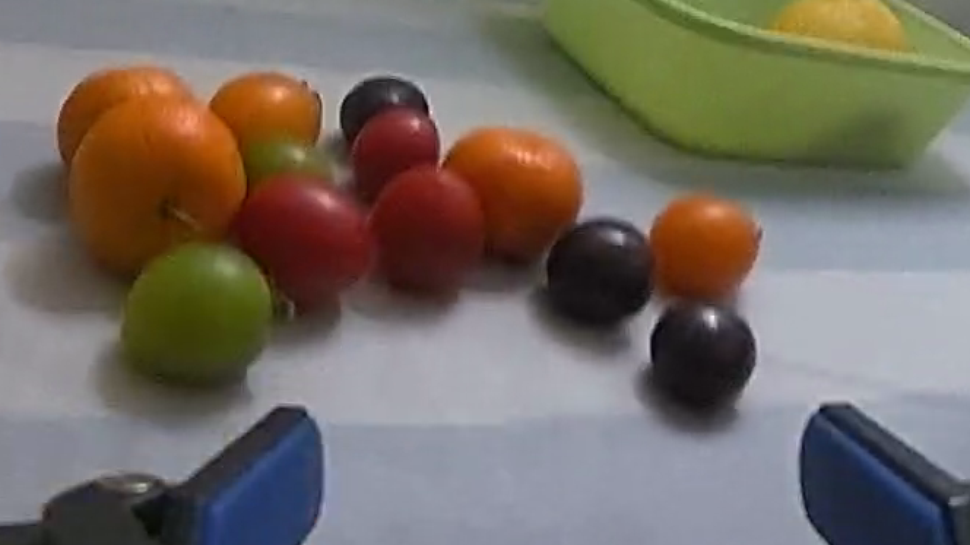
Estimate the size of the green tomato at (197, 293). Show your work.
Actual span ≈ 2.8 cm
Endpoints: (197, 243), (197, 385)
Span in the image = 385 - 243 = 142 px
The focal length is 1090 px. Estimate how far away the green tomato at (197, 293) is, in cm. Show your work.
Depth = focal length · actual span / span in the image = 1090 · 2.8 / 142 = 21.5 cm
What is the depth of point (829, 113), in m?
0.396
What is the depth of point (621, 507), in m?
0.217
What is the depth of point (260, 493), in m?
0.115
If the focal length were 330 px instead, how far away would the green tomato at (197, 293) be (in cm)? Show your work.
Depth = focal length · actual span / span in the image = 330 · 2.8 / 142 = 6.5 cm
